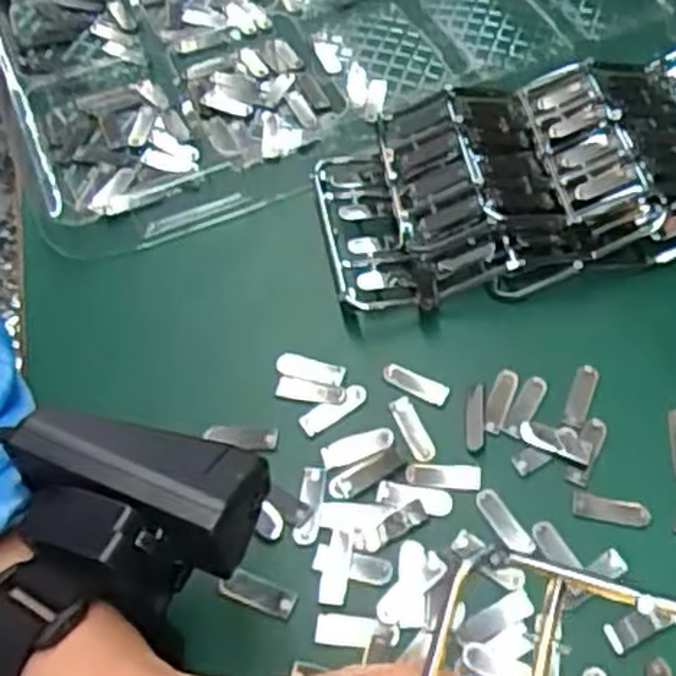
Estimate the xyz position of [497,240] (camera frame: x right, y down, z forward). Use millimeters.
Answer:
(70, -43, 376)

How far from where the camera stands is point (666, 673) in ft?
0.970

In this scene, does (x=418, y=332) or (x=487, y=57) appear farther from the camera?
(x=487, y=57)

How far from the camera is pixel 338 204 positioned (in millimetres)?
401

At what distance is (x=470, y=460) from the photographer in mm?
345

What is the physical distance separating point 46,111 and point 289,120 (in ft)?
0.397

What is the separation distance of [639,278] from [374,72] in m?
0.185

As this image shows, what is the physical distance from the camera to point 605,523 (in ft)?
1.073

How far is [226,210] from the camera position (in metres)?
0.416

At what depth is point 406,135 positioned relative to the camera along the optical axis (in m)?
0.408

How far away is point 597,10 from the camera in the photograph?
473 mm

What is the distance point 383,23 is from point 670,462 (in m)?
0.289

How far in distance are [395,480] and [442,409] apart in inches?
1.39

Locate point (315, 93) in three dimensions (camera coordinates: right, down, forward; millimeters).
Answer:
(-12, -128, 449)

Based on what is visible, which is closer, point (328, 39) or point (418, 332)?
point (418, 332)

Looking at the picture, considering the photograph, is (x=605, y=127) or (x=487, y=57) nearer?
(x=605, y=127)

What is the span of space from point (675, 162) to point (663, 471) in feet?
0.446

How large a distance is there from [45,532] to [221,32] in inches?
12.57

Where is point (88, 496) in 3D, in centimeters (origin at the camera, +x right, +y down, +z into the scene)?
(-6.6, 4.1, 25.7)

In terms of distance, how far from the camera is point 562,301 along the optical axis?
0.376 metres

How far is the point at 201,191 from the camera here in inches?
16.70
